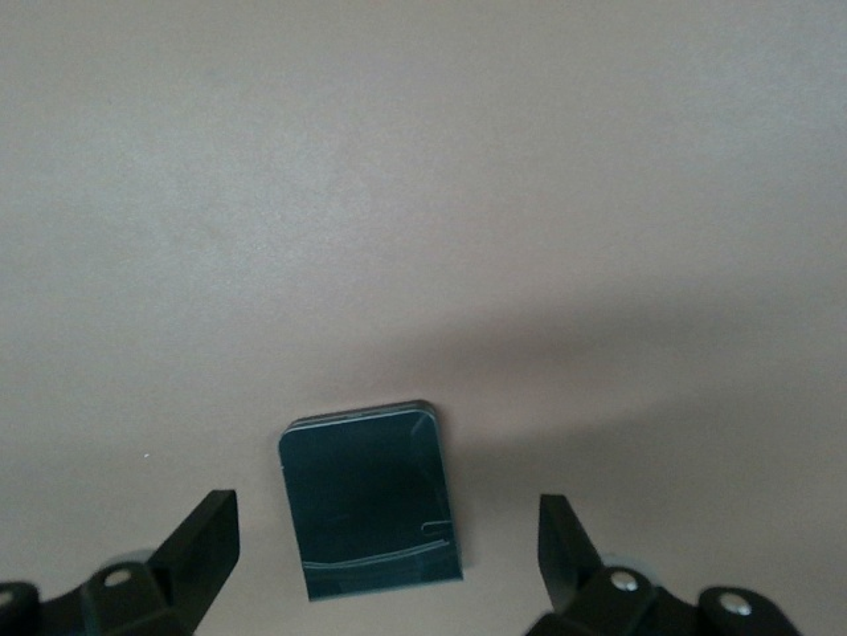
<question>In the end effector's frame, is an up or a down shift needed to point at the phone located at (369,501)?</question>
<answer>down</answer>
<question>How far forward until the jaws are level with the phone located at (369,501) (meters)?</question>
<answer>0.062 m</answer>
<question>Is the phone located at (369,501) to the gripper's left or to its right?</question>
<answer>left</answer>
